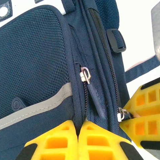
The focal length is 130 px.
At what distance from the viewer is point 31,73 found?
13.1 cm

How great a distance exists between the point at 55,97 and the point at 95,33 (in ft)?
0.26

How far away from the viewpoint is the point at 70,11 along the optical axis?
0.512 ft

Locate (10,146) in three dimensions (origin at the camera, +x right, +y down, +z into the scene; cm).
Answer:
(-7.5, 7.2, 13.8)

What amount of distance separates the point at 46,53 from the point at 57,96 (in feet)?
0.14

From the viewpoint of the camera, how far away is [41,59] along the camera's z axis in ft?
0.42

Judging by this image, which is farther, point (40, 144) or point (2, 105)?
point (2, 105)

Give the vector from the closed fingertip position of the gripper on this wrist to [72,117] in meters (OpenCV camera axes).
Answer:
(-0.005, -0.004, 0.011)

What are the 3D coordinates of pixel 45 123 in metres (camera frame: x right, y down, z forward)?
(-0.032, 0.041, 0.121)

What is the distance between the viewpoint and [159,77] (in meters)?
0.12

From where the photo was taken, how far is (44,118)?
0.12 meters

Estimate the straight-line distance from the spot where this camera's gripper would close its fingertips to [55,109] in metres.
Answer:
0.03

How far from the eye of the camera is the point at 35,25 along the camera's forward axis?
130 millimetres

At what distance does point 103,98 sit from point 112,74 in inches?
1.03

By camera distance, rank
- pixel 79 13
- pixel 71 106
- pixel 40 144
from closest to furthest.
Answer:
pixel 40 144, pixel 71 106, pixel 79 13

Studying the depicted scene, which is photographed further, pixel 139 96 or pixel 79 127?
pixel 139 96

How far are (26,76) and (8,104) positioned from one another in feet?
0.12

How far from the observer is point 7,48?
13.8 centimetres

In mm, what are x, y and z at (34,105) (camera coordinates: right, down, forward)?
(-43, 24, 121)

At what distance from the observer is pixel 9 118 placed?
128mm

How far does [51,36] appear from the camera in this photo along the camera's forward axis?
0.403 feet

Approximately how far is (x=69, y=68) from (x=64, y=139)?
0.05 m

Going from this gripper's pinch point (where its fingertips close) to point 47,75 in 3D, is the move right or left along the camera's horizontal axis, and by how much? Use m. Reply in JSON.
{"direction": "left", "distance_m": 0.029}

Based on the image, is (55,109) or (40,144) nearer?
(40,144)

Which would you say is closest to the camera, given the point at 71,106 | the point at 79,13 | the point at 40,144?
the point at 40,144

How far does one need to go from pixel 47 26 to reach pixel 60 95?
6.8cm

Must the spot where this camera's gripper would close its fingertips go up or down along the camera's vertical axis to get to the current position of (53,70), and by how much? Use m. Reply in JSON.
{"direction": "up", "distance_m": 0.042}
